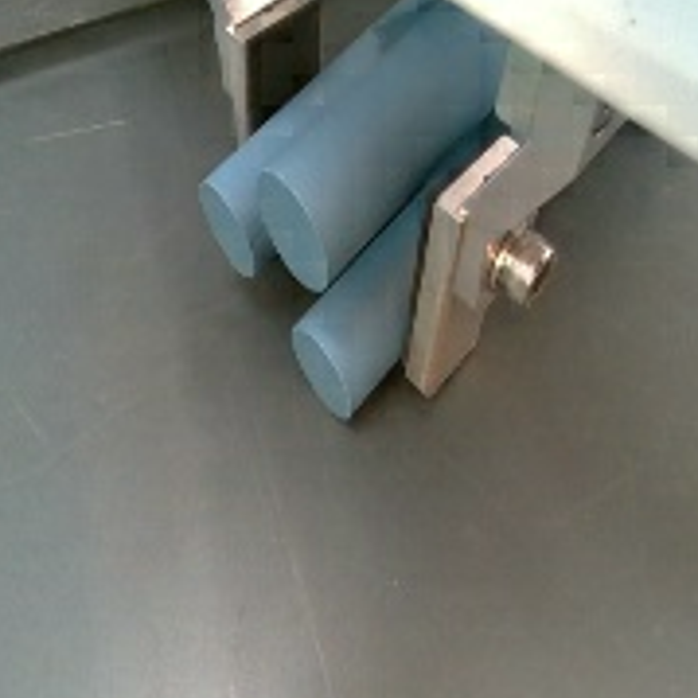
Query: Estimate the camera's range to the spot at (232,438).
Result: 13.7 centimetres.
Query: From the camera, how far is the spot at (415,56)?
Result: 12.7 centimetres.
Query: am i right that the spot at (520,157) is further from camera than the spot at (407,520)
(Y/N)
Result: N.
